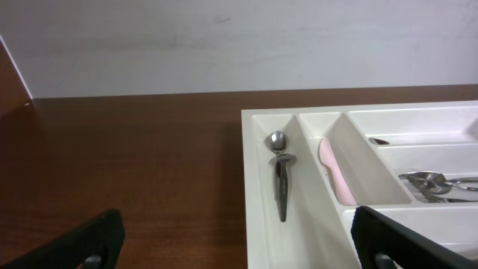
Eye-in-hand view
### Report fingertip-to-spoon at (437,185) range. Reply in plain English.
13.2 in in a straight line.

